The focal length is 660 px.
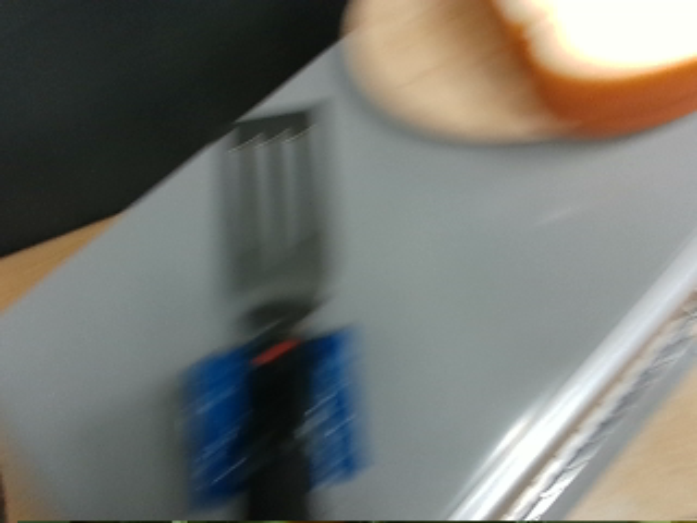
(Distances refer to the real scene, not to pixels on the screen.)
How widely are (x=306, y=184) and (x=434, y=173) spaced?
0.053 meters

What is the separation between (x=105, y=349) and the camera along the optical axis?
0.251 m

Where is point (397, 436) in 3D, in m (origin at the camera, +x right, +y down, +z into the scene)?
(0.014, 0.064, 0.242)

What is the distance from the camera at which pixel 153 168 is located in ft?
1.722

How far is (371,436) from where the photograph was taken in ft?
0.795

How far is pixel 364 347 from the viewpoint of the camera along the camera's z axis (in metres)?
0.253

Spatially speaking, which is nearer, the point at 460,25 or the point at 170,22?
the point at 460,25

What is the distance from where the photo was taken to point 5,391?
0.245 metres

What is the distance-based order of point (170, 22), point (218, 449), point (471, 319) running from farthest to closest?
point (170, 22) > point (471, 319) > point (218, 449)

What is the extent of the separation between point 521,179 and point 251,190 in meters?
0.111

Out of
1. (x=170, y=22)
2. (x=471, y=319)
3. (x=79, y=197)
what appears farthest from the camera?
(x=79, y=197)

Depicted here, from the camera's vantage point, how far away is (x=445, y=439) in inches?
9.50

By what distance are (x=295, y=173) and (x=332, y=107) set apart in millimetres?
35

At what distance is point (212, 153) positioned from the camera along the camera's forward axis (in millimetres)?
279

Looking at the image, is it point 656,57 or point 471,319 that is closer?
point 656,57

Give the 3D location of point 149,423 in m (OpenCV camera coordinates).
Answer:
(-0.076, 0.059, 0.241)

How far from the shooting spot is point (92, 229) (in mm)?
541

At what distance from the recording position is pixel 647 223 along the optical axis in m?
0.266

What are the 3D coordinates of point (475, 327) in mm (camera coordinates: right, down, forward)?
(44, 26, 255)

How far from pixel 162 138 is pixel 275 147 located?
252mm

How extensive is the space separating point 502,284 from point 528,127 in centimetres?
6.3

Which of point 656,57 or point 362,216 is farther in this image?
point 362,216

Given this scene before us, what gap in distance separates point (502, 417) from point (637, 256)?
8.4 cm
